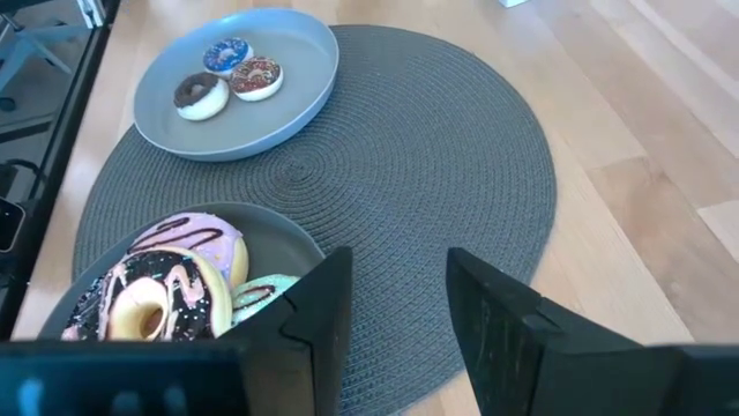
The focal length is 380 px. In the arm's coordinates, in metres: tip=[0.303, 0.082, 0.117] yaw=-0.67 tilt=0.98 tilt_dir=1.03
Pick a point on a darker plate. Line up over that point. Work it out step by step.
Darker plate: pixel (278, 236)
Going straight down, the gripper lands at: (427, 365)
Gap right in the image: about -0.093 m
Gap up in the image: about 0.084 m
Image right, in the arm's axes = (cos(yaw), sin(yaw)) = (cos(-0.67), sin(-0.67)) = (0.784, -0.621)
Image up, in the arm's axes = (-sin(yaw), cos(yaw)) = (0.621, 0.784)
Move = gap right * image right + gap up * image up = -0.093 * (0.784, -0.621) + 0.084 * (0.621, 0.784) = (-0.021, 0.124) m
New position = tip + move = (0.303, 0.082) + (-0.021, 0.124) = (0.282, 0.206) m
Distance to move = sqrt((-0.021)^2 + 0.124^2) = 0.126 m
Lined up before moving (within 0.02 m)? 0.126 >= 0.02, so no
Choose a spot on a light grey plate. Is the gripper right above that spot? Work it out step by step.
Light grey plate: pixel (295, 52)
Going straight down, the gripper lands at: (427, 365)
Gap right in the image: about -0.102 m
Gap up in the image: about 0.285 m
Image right, in the arm's axes = (cos(yaw), sin(yaw)) = (cos(-0.67), sin(-0.67)) = (0.784, -0.621)
Image up, in the arm's axes = (-sin(yaw), cos(yaw)) = (0.621, 0.784)
Move = gap right * image right + gap up * image up = -0.102 * (0.784, -0.621) + 0.285 * (0.621, 0.784) = (0.097, 0.287) m
New position = tip + move = (0.303, 0.082) + (0.097, 0.287) = (0.400, 0.369) m
Distance to move = sqrt(0.097^2 + 0.287^2) = 0.303 m
Lined up (within 0.02 m)? 0.303 >= 0.02, so no
